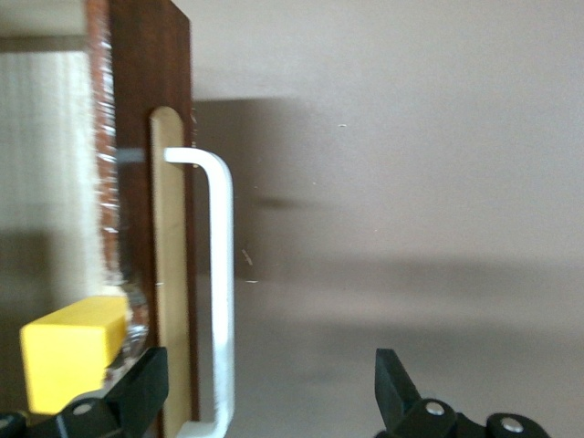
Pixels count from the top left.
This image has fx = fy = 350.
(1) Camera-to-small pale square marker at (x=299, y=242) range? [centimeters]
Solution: not in the image
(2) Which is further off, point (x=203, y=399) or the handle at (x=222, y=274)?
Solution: point (x=203, y=399)
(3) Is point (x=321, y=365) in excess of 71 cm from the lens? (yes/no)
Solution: no
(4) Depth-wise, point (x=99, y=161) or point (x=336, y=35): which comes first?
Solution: point (x=99, y=161)
